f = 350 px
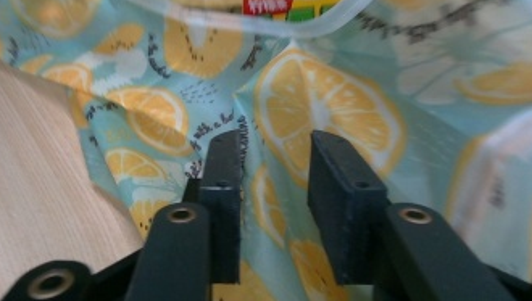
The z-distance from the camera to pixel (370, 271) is 8 centimetres.
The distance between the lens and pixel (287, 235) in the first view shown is 14 centimetres.
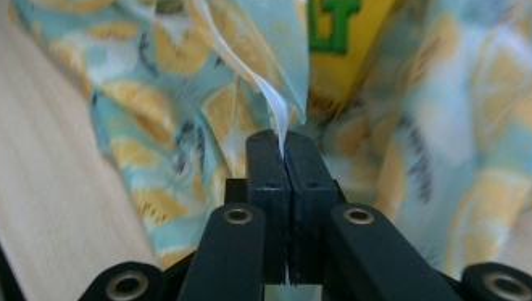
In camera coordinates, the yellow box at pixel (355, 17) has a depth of 15 centimetres.
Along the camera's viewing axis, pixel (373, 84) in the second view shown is 19 centimetres out.
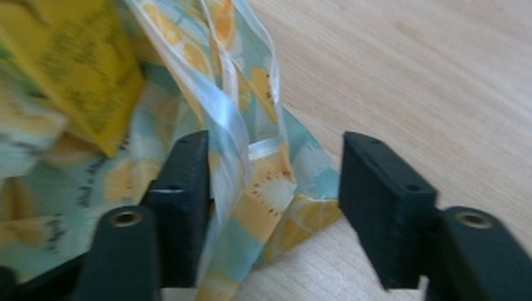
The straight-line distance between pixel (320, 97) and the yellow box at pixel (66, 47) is 13 centimetres.
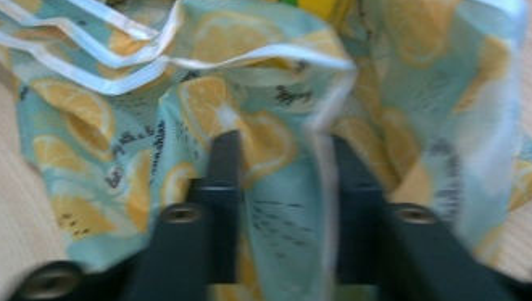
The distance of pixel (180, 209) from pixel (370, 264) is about 4 centimetres.
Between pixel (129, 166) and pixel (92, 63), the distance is 6 centimetres.
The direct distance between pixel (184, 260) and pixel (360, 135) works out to 13 centimetres.
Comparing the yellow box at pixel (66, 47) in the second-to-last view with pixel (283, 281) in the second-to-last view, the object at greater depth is pixel (283, 281) in the second-to-last view.
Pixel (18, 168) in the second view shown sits 19 centimetres from the camera.
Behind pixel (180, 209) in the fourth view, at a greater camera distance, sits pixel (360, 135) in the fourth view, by 10 centimetres.
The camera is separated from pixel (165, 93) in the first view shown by 18 centimetres.
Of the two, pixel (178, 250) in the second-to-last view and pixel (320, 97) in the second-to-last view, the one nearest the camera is pixel (178, 250) in the second-to-last view.
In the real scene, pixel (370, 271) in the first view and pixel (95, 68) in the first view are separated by 18 centimetres, point to point.
